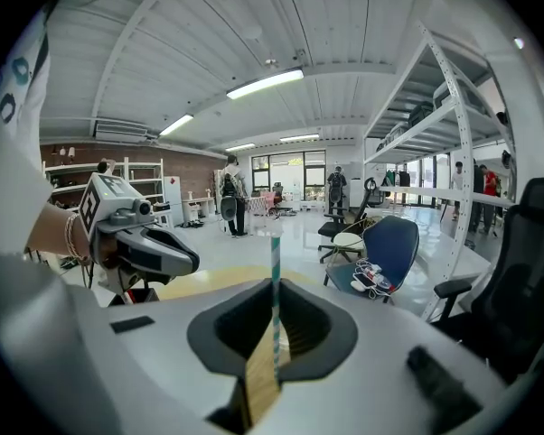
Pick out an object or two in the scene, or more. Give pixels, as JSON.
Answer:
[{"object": "green-and-white striped straw", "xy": [276, 253]}]

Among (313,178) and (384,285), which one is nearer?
(384,285)

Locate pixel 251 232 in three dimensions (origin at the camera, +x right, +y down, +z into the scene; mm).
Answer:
(-492, 362, 3283)

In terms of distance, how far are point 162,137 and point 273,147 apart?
3.84m

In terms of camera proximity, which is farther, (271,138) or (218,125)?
(271,138)

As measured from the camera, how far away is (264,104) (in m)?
2.52

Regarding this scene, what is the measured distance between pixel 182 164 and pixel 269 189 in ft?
11.25

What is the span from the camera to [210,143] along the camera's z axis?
451.4 centimetres

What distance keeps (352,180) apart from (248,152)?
416.3 cm

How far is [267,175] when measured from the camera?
16.693 feet

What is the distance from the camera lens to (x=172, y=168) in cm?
398.6

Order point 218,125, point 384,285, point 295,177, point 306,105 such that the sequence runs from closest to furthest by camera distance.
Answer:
point 384,285 → point 306,105 → point 218,125 → point 295,177

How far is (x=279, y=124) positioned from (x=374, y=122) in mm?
2941

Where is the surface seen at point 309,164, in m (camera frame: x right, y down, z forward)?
(1.395, -1.969, 4.781)

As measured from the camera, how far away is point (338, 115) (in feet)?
9.30

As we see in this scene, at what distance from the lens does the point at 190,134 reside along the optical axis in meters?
3.57

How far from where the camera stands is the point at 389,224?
805 millimetres

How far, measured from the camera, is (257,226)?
3.76 meters
